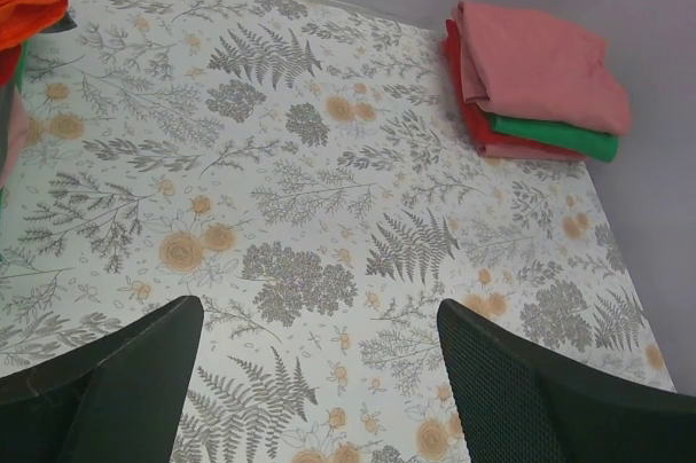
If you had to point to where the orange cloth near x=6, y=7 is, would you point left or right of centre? left
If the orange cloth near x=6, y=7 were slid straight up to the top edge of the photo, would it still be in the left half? yes
